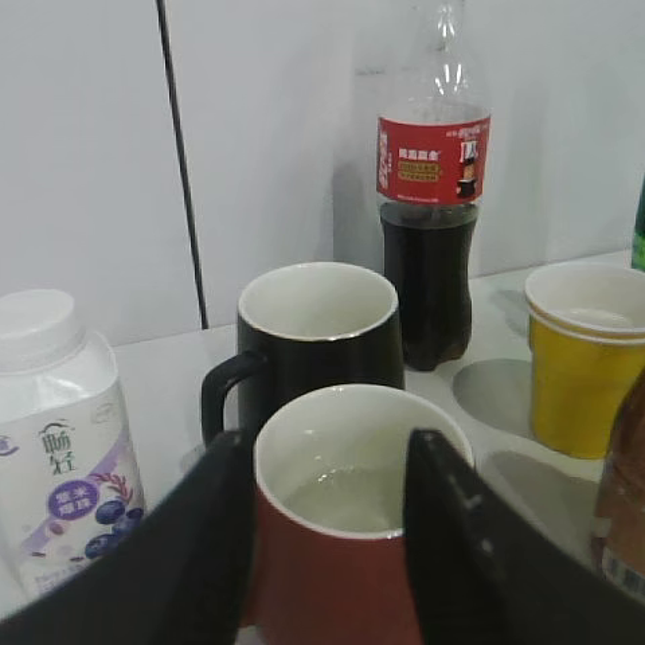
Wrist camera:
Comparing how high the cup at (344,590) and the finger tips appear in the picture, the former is lower.
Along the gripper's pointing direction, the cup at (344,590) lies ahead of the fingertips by 5.2 centimeters.
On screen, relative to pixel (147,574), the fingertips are higher.
